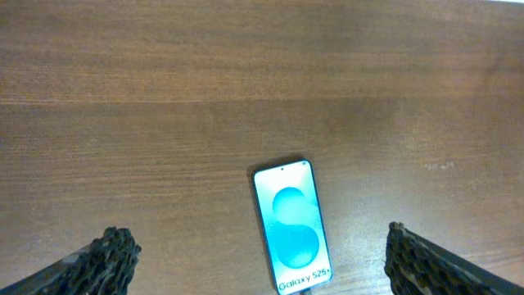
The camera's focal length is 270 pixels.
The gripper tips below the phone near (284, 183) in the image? Yes.
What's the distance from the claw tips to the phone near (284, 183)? I estimate 22.5 cm.
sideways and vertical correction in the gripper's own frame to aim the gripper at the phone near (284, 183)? It's 2.7 cm to the right and 10.6 cm down in the gripper's frame.
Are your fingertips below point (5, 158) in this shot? Yes.
